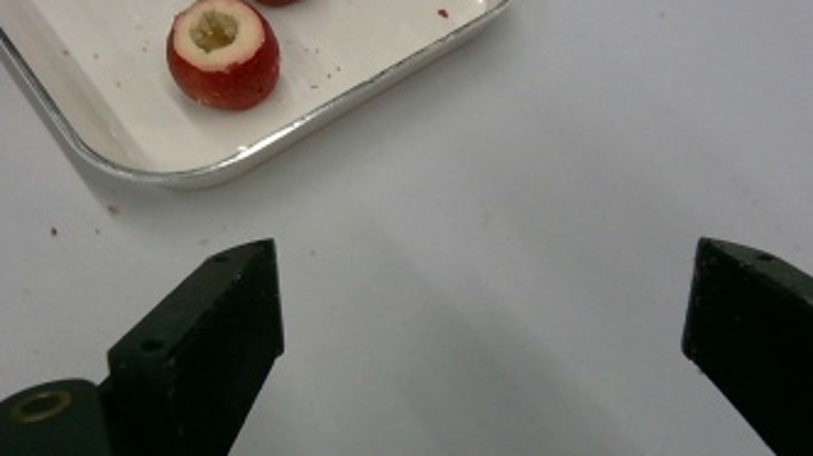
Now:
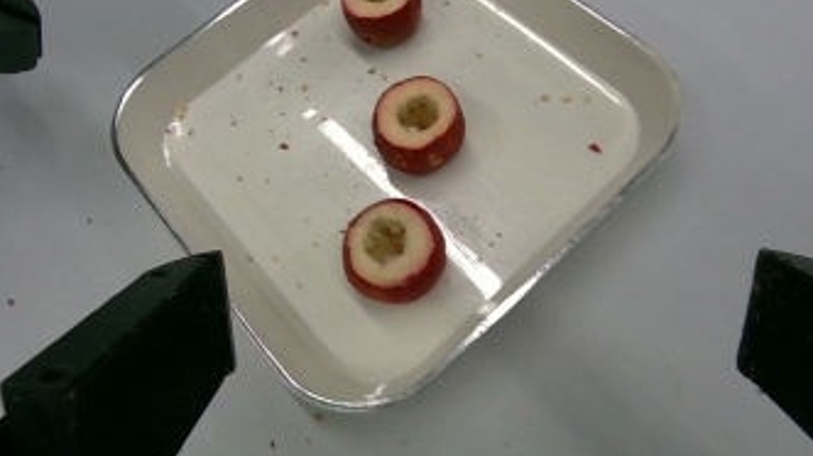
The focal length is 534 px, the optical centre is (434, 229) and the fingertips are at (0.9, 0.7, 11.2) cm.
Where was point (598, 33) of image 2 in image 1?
out of view
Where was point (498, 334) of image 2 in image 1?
[323, 155]
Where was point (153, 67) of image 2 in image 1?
out of view
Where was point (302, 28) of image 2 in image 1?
out of view
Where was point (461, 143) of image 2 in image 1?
out of view
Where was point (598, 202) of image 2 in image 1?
[435, 46]
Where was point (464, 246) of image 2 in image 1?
[300, 73]
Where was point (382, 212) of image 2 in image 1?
[216, 5]
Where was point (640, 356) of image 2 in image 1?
[454, 190]
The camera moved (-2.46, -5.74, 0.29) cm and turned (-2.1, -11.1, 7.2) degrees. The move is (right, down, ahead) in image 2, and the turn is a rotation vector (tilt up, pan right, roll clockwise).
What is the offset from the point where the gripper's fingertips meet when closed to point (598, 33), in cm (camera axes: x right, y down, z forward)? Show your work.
In image 1: out of view, so can't triangulate
Depth by eye ≈ 17.9 cm
Right of the camera = (x − centre x) × depth / focal length = (598 − 434) × 17.9 / 534 = 5.5 cm
Down from the camera = (y − centre y) × depth / focal length = (33 − 229) × 17.9 / 534 = -6.6 cm
From the fingertips = (right, down, depth) − fingertips = (5.5, -6.6, 17.9) − (0.9, 0.7, 11.2) = (4.6, -7.3, 6.7) cm
Between the fingers? no
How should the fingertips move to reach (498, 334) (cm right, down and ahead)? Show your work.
In image 1: (323, 155)
Lens distortion: small
Corrected for the turn = (323, 155) rotated by (2.1, 11.1, -7.2) degrees = (418, 145)
Shift in y = 145 − 334 = -189 px
Pixels from centre = 145 − 229 = -84 px
Depth = (focal length × move down − pixels from centre × move ahead) / shift = (534 × (-5.74) − (-84) × 0.29) / (-189) = (-3065.16 − (-24.36)) / (-189) = -3040.8 / (-189) = 16.1 cm
Right of the camera = (x − centre x) × depth / focal length = (498 − 434) × 16.1 / 534 = 1.9 cm
Down from the camera = (y − centre y) × depth / focal length = (334 − 229) × 16.1 / 534 = 3.2 cm
From the fingertips = (right, down, depth) − fingertips = (1.9, 3.2, 16.1) − (0.9, 0.7, 11.2) = (1.0, 2.5, 4.9) cm
Between the fingers? no
